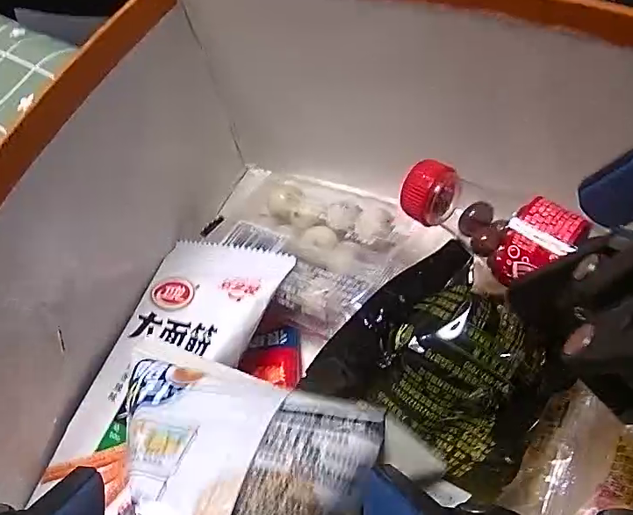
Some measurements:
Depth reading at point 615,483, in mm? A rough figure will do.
167

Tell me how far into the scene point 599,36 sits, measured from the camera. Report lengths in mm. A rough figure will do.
174

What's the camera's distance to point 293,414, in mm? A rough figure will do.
166

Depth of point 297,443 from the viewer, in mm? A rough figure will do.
158

